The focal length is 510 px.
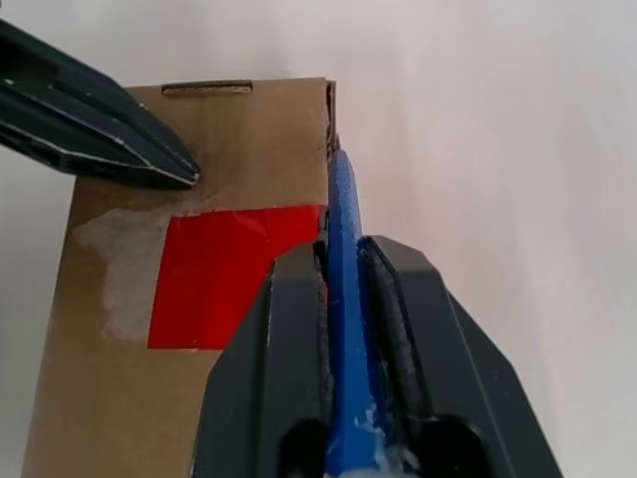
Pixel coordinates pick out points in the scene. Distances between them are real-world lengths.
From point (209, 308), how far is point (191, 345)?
1.2cm

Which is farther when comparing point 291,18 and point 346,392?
point 291,18

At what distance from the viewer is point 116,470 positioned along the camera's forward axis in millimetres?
144

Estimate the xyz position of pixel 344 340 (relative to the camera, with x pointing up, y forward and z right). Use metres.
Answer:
(-0.013, 0.068, 0.003)

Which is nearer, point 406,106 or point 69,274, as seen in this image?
point 69,274

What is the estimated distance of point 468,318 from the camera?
2.75 inches

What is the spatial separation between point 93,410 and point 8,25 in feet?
0.382

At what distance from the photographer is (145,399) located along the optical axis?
151 mm

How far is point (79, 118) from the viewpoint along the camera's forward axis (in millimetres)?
148

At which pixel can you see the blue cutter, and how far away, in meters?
(344, 291), 0.075 meters

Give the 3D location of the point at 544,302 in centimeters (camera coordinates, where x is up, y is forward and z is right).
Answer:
(-2.7, 21.6, 9.5)

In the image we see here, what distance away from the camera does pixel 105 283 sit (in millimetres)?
164

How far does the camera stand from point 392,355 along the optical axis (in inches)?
2.60

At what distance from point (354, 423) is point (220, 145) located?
136mm

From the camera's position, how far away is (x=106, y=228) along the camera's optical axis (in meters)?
0.170

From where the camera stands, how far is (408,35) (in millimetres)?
263

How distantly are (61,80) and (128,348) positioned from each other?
0.271ft
